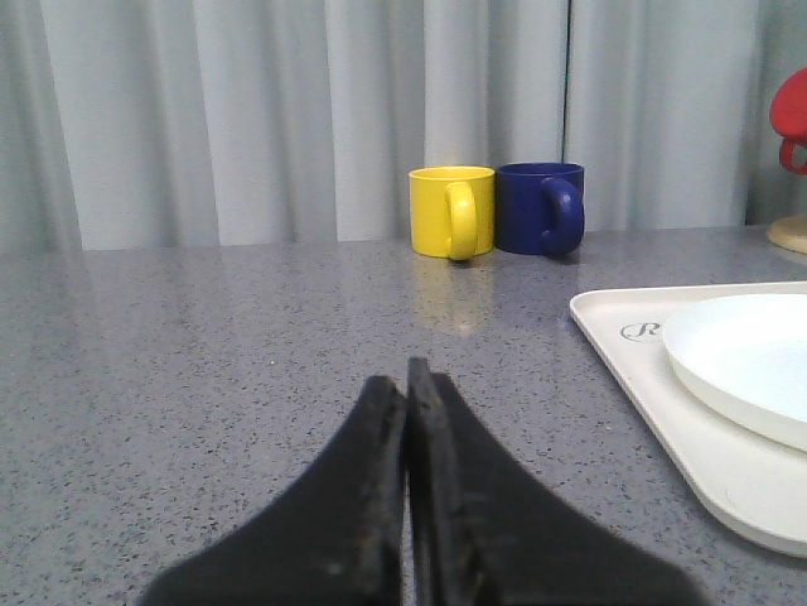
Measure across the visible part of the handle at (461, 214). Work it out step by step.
Real size ≈ 7.4 cm
Edge pixels: (461, 182), (463, 259)
Size in the image = √((463 − 461)² + (259 − 182)²) = 77 px
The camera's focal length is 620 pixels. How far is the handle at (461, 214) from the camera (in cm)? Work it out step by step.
Depth = focal length × real size ÷ size in the image = 620 × 7.4 ÷ 77 = 59.6 cm
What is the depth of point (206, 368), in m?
0.403
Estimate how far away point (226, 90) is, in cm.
66.4
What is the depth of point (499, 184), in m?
0.632
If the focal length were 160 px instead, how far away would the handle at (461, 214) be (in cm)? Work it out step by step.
Depth = focal length × real size ÷ size in the image = 160 × 7.4 ÷ 77 = 15.4 cm
